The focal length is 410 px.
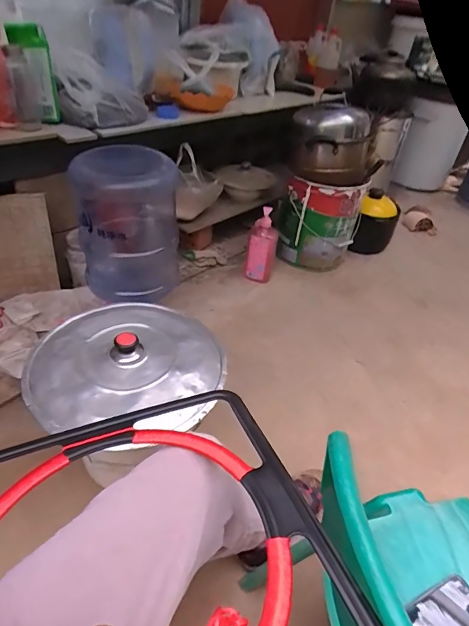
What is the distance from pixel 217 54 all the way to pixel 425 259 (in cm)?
116.6

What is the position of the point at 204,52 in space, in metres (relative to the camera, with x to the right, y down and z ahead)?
(-0.107, -0.918, 1.441)

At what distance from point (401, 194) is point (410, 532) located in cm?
190.2

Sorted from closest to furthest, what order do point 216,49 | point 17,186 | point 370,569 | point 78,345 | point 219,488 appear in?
point 370,569 < point 219,488 < point 78,345 < point 17,186 < point 216,49

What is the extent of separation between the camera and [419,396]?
1.093 metres

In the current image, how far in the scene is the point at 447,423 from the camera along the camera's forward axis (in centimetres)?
102.5

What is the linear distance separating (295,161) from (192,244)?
0.494m

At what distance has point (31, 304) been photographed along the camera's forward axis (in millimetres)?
1078

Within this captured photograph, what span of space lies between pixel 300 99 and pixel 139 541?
1.608 metres

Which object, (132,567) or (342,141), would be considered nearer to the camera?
(132,567)

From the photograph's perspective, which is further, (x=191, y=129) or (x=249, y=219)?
(x=249, y=219)

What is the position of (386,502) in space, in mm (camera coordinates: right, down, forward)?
(224, 280, 604)

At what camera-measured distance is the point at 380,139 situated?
180.6 centimetres

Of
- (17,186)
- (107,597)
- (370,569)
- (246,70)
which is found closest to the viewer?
(370,569)

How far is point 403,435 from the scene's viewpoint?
99.1 cm

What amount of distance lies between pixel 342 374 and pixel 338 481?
2.660 feet

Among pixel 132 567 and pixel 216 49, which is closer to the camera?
pixel 132 567

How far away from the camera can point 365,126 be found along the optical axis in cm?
129.5

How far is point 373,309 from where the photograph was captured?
139.4 cm

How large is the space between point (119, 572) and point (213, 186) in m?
1.262

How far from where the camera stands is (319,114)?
134.8 cm

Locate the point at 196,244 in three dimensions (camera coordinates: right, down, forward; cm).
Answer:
(-14.4, -25.8, 155.0)

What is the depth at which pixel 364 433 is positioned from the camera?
0.982 metres
